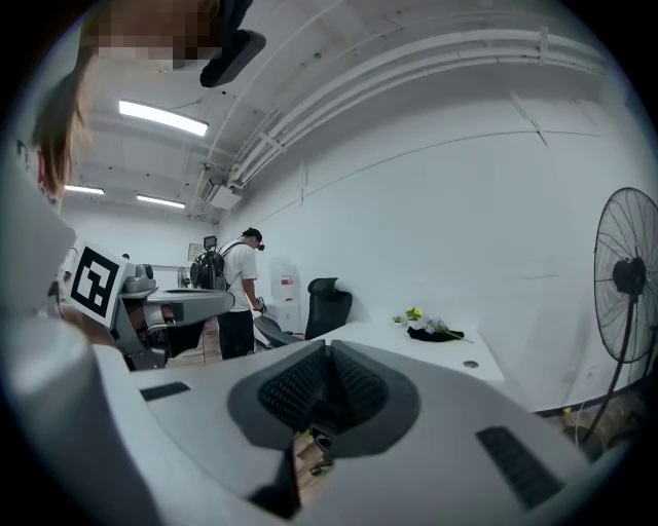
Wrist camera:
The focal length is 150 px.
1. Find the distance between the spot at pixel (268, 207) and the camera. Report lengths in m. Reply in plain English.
Looking through the camera, the spot at pixel (268, 207) is about 2.38 m away.
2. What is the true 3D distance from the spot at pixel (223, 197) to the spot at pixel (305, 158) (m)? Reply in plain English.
The straight-line distance between the spot at pixel (223, 197) and the spot at pixel (305, 158) is 2.06 m.
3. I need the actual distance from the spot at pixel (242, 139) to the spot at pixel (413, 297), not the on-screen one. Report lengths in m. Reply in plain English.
The spot at pixel (242, 139) and the spot at pixel (413, 297) sit about 3.51 m from each other.
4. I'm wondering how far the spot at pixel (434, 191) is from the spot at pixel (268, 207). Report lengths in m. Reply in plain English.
The estimated distance from the spot at pixel (434, 191) to the spot at pixel (268, 207) is 2.32 m.
